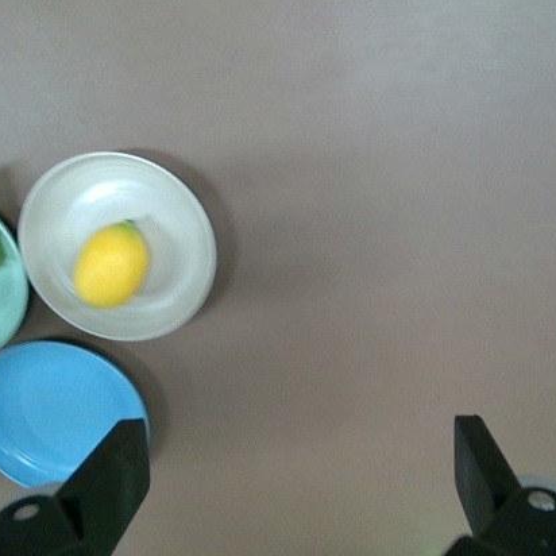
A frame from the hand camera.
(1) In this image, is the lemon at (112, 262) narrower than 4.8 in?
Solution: Yes
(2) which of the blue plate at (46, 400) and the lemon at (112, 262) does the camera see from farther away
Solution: The blue plate is more distant.
